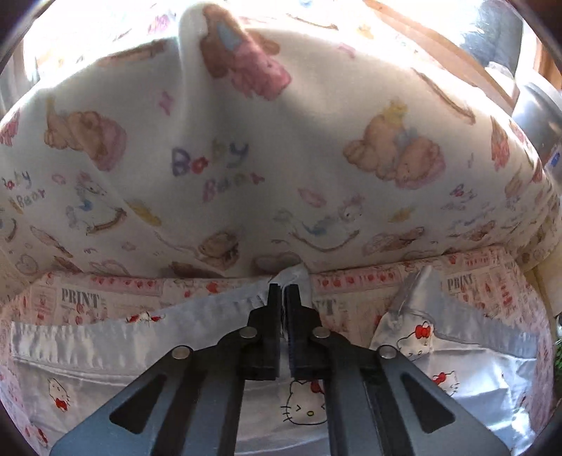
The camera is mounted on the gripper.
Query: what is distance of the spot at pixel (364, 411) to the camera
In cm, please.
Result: 4 cm
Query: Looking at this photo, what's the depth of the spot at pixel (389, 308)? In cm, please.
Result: 14 cm
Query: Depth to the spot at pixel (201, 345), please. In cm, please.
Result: 11 cm
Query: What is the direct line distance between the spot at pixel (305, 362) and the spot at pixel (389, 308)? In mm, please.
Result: 102 mm
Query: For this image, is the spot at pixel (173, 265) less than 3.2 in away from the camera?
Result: no
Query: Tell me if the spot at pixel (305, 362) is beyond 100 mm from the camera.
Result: no
